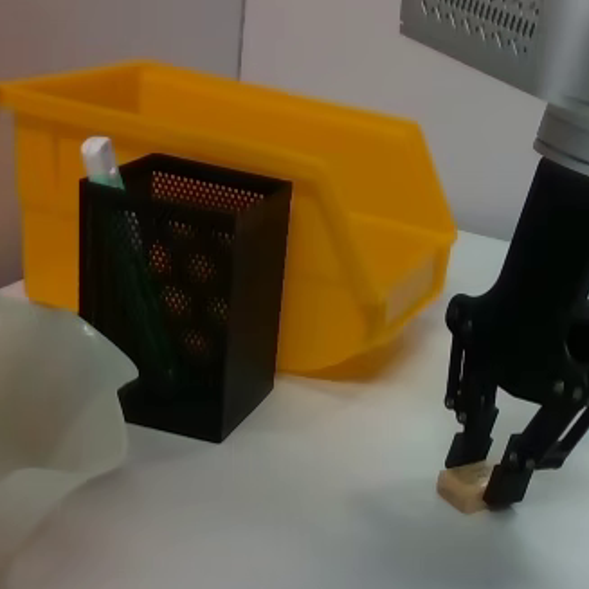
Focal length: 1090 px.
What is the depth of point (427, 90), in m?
0.877
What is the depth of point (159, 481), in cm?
46.8
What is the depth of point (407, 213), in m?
0.648
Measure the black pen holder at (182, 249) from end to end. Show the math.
Physical size ≈ 13.0 cm
Endpoints: (163, 430), (188, 161)
Size in pixels = √((188 − 163)² + (430 − 161)²) = 270 px
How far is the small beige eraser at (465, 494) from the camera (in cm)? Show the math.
Physical size ≈ 2.1 cm
Endpoints: (465, 467), (465, 514)
Size in pixels = 514 − 467 = 47 px
Depth = focal length × physical size / size in pixels = 1090 × 2.1 / 47 = 48.7 cm
